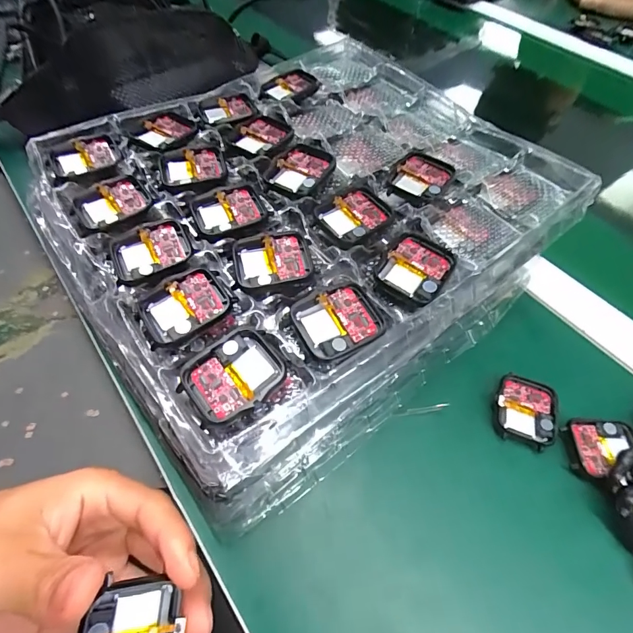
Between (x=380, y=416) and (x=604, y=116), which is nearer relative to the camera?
(x=380, y=416)

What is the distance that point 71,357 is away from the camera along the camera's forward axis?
1.01m

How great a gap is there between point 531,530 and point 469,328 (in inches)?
5.03

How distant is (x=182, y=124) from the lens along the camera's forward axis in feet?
0.94

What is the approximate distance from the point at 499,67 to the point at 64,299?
50.62 inches

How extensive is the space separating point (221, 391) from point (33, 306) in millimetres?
1211

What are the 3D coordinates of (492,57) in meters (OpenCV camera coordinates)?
(0.394, -0.580, 0.863)

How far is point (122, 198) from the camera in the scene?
0.805 ft

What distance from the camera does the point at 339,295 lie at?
205mm

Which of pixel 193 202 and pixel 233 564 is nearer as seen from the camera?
pixel 233 564

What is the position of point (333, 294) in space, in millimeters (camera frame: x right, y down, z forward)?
(9, -12, 204)

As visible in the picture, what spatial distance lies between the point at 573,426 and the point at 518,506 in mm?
63

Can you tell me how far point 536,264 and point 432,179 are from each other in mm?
128

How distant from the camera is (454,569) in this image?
0.725ft

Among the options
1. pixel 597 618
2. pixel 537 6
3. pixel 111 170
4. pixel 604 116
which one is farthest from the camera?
pixel 604 116

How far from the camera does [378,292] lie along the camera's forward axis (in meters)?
0.21

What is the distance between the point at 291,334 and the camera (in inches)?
8.08

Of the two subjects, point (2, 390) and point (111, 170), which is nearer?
point (111, 170)

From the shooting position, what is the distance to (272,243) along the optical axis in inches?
8.85

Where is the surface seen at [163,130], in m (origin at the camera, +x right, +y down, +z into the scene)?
(-0.113, -0.137, 0.284)

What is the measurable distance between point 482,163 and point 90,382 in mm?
1037

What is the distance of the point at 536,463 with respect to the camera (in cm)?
24.4

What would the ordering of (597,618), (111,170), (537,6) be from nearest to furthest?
(597,618)
(111,170)
(537,6)
